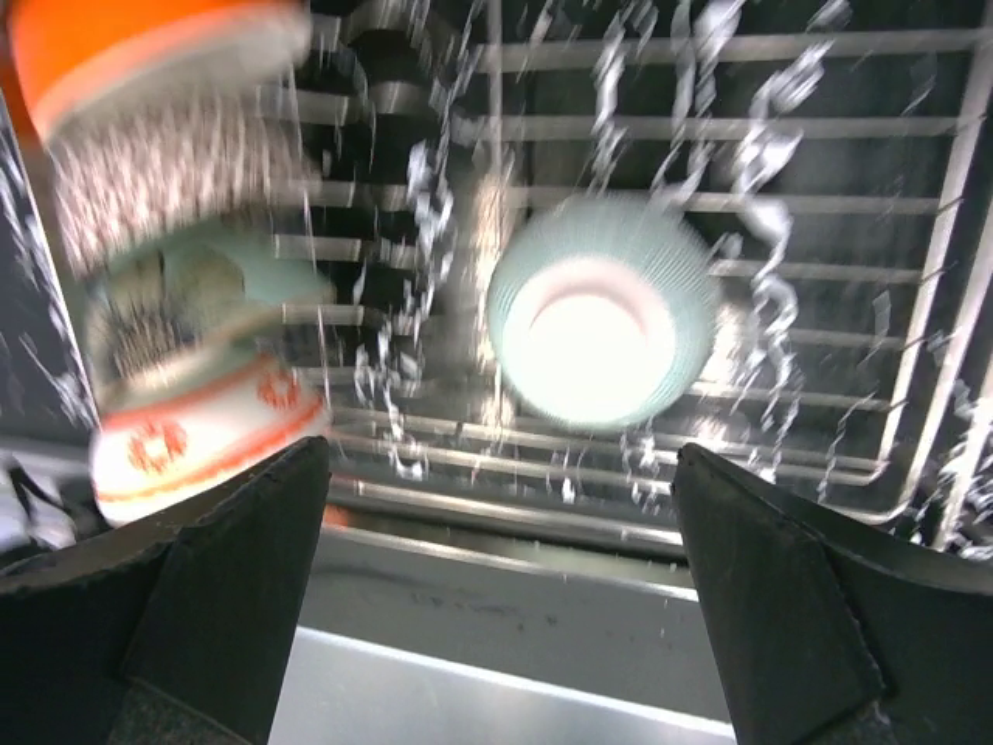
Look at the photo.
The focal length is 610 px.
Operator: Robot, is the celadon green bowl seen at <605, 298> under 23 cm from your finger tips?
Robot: yes
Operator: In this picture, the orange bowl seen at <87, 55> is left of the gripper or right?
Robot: left
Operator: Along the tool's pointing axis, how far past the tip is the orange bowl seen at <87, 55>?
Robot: 13.2 cm
